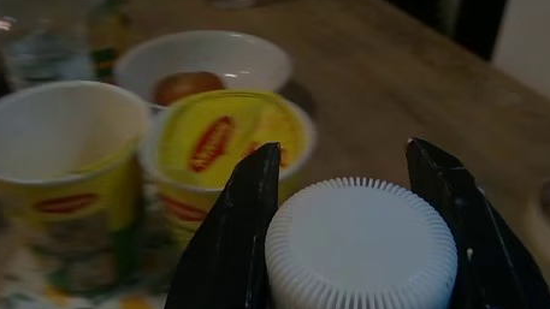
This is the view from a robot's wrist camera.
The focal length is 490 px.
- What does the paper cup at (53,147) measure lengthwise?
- 11.6 centimeters.
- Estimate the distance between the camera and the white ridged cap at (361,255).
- 6.8 centimeters.
